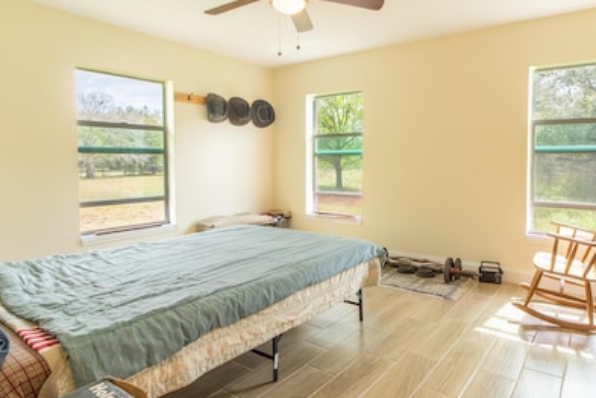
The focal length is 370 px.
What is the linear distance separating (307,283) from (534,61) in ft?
9.25

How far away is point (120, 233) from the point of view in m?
4.07

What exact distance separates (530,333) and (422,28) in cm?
281

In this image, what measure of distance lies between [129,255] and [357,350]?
1598 mm

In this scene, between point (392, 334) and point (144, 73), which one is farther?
point (144, 73)

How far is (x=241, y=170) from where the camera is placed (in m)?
5.07

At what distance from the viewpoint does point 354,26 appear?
3440 millimetres

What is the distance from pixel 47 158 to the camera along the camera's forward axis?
3588 mm

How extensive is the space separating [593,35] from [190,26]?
367cm

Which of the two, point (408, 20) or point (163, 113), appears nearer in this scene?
point (408, 20)

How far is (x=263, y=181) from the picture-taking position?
5349 mm

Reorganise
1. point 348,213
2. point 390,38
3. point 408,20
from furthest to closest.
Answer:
point 348,213
point 390,38
point 408,20

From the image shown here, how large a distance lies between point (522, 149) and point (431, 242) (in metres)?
1.37

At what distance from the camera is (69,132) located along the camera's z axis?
3677mm

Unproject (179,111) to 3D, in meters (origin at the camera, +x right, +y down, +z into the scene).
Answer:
(-1.24, -0.98, 4.39)

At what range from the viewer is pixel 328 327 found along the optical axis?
2.81m

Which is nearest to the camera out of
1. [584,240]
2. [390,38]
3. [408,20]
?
[584,240]

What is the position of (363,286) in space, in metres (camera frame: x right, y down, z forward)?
(0.51, 0.64, 2.75)

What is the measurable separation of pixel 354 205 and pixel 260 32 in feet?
7.45

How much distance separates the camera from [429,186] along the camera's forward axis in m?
3.85

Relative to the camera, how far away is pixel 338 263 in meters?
2.46

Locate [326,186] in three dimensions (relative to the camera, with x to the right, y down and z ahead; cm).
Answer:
(43, -18, 500)
